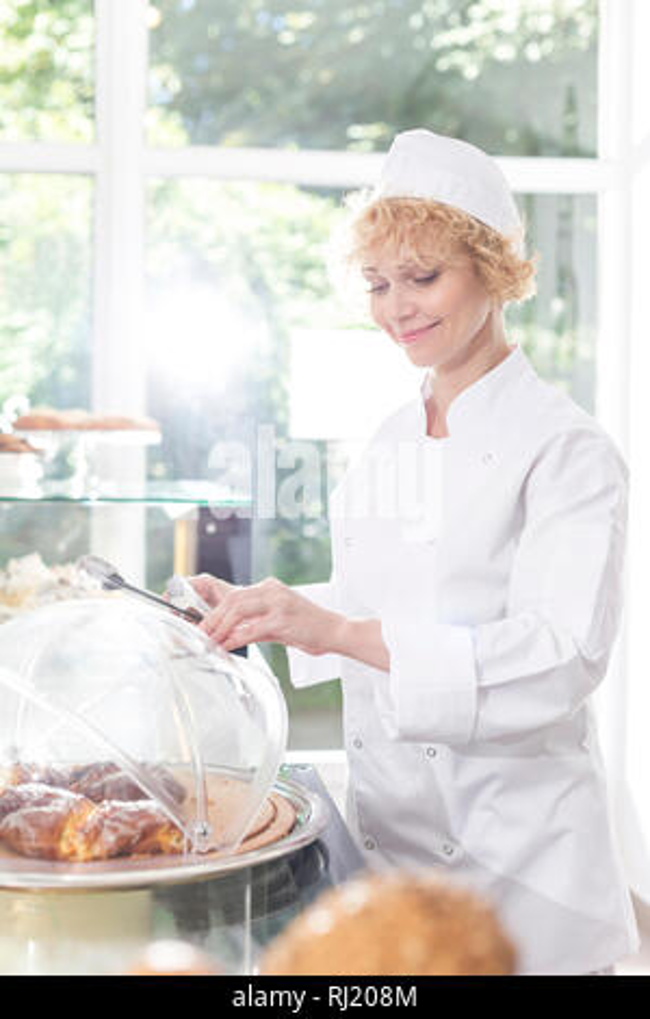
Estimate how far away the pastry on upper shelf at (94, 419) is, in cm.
261.3
